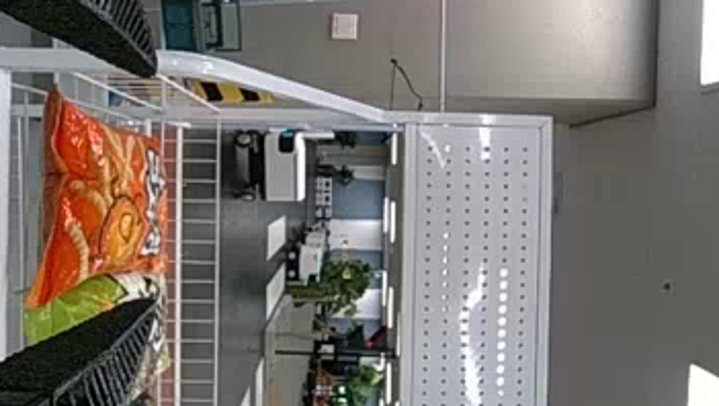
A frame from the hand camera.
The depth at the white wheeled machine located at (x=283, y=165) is 4.66 metres.
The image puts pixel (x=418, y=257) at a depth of 0.59 metres.
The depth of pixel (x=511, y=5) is 2.17 metres.
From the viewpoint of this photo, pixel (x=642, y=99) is 2.21 metres away.
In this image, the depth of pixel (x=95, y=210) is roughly 0.36 metres.
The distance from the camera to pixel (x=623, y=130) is 2.46 metres.
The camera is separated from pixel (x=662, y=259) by 2.16 metres.
